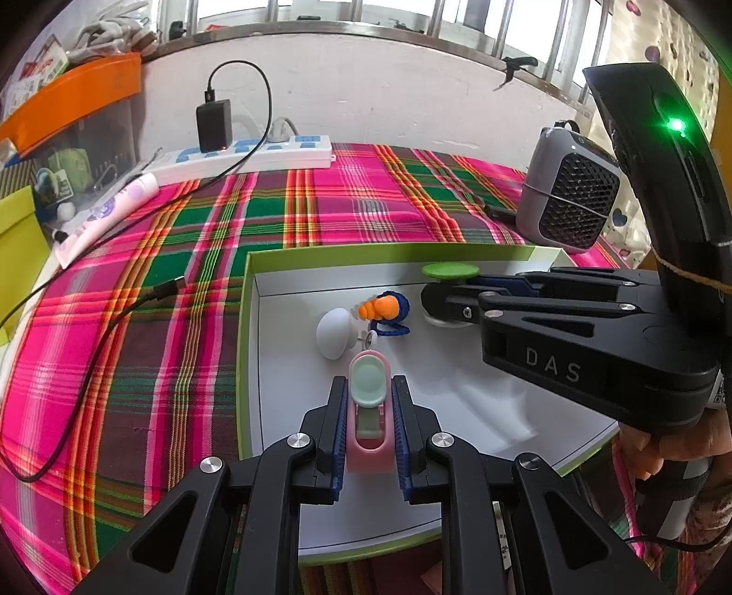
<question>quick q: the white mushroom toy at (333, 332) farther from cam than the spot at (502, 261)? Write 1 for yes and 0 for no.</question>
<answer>0</answer>
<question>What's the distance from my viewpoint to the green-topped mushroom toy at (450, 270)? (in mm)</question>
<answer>I'd estimate 153 mm.</answer>
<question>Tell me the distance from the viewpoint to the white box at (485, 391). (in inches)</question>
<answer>About 5.7 in from the camera.</answer>
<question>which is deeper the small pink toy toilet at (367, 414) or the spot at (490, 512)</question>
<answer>The small pink toy toilet at (367, 414) is deeper.</answer>
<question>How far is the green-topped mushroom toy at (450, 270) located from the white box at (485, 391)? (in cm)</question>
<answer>I'd say 7.1 cm.</answer>
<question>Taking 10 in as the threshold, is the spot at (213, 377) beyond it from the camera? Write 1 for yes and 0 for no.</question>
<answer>0</answer>
